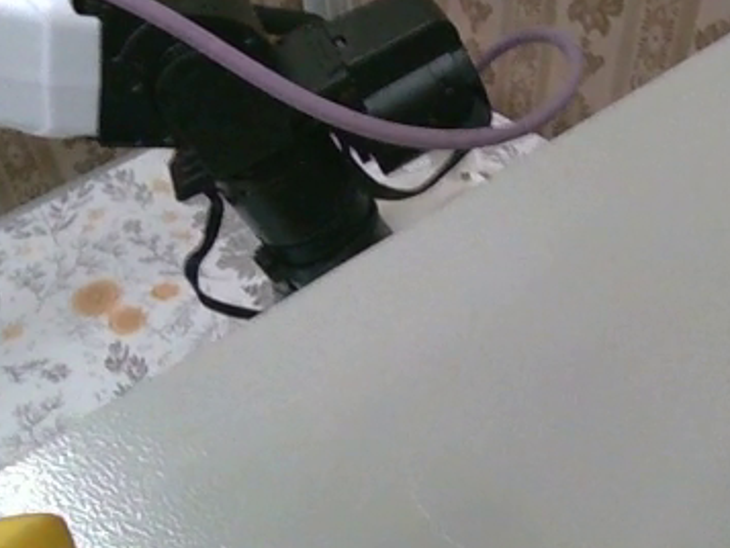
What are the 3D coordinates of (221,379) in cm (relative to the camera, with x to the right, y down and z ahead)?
(-3.2, 2.4, 19.1)

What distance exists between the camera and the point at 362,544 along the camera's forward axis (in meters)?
0.16

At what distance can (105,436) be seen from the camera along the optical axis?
0.18 metres

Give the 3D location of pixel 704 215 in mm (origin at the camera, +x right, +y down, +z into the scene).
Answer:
(97, -17, 218)

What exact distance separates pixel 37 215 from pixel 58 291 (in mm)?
108

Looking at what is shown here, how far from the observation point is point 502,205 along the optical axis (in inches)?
8.90

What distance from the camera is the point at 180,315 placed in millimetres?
677

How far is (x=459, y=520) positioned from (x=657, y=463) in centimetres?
4.5

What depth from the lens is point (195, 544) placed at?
163 mm

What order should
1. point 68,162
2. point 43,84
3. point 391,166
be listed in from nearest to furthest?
point 43,84, point 391,166, point 68,162

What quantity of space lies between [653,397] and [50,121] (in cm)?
22.9

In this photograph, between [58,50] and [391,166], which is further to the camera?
[391,166]

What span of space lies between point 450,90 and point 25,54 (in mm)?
164

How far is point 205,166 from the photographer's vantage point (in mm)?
328

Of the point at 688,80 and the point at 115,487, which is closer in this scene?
the point at 115,487

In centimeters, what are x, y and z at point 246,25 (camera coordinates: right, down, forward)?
(-4.4, -9.3, 30.1)

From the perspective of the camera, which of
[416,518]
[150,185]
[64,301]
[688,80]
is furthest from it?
[150,185]

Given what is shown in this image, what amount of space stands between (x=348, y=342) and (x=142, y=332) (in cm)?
50.3

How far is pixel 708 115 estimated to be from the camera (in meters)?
0.25

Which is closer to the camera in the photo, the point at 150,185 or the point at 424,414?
the point at 424,414

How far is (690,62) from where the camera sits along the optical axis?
27.0 cm

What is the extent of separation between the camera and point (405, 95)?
1.121 ft
